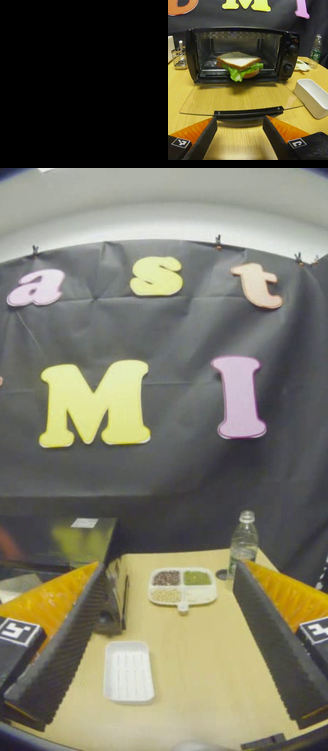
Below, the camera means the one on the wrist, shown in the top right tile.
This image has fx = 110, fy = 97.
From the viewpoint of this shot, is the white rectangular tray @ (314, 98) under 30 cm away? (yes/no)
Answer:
Yes
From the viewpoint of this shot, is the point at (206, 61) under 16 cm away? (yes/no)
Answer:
No
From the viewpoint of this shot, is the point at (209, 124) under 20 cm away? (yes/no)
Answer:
Yes
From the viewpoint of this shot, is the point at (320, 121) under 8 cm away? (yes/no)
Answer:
No
